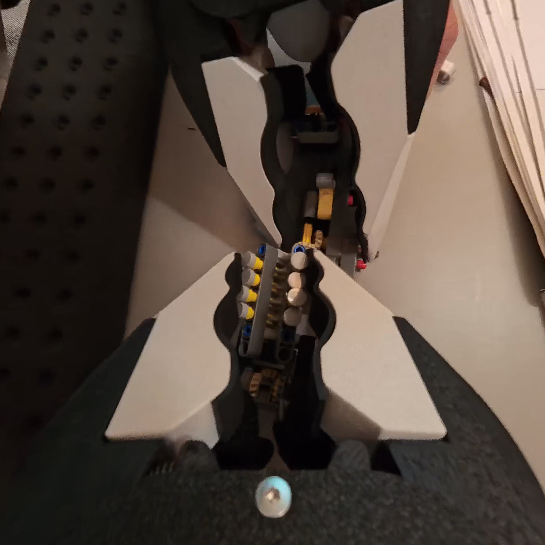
<question>Check: point 173,436 nearer than 100 millimetres to camera?</question>
<answer>Yes</answer>
<question>What distance separates point 113,224 from the camera? Tell me briefly.</question>
<answer>Point 113,224 appears at a camera distance of 179 millimetres.</answer>
<question>how far between point 173,436 and point 494,113
Tell me briefly.</question>
<answer>The segment joining point 173,436 and point 494,113 has a length of 246 millimetres.</answer>
<question>Point 5,263 closer than point 402,73?</question>
<answer>No</answer>
